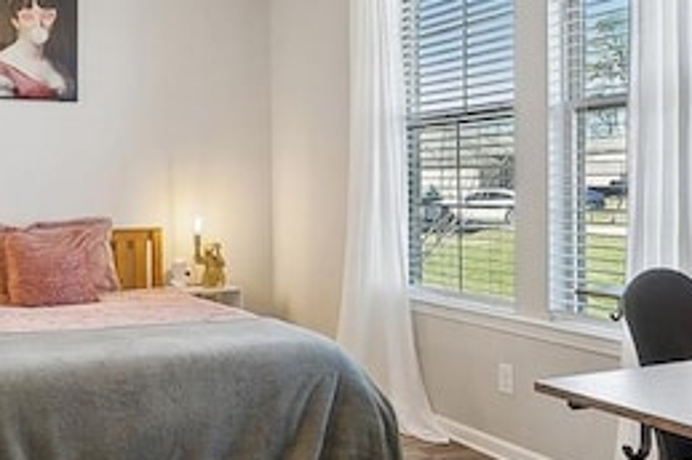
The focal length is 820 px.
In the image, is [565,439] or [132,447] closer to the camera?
[132,447]

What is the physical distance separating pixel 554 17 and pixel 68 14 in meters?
2.78

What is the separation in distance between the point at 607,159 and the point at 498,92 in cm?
66

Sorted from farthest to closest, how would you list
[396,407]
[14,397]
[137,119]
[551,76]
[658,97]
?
[137,119] > [396,407] > [551,76] > [658,97] > [14,397]

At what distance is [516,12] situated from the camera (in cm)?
368

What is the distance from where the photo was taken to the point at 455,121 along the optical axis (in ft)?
13.5

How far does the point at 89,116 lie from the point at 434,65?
2.08 m

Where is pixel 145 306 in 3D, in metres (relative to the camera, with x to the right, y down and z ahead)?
(-1.01, 0.38, 3.98)

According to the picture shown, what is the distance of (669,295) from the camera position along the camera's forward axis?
2.20 m

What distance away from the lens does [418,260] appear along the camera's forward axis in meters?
4.37

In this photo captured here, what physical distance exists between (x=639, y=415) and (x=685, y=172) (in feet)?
5.73

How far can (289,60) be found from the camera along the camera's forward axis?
5.23m

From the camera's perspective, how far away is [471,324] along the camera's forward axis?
155 inches

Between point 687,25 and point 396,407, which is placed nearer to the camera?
point 687,25

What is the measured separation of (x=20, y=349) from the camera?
2.82m

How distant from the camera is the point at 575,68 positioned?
348 cm

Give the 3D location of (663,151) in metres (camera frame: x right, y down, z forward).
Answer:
(1.04, -0.27, 2.97)

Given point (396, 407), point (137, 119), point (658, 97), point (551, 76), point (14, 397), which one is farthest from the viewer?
point (137, 119)

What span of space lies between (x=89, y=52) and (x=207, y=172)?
107cm

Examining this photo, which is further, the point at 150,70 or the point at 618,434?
the point at 150,70

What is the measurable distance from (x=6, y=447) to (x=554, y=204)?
2349 millimetres

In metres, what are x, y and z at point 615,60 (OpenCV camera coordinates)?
(1.00, -0.65, 3.32)

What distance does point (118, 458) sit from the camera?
8.78 feet
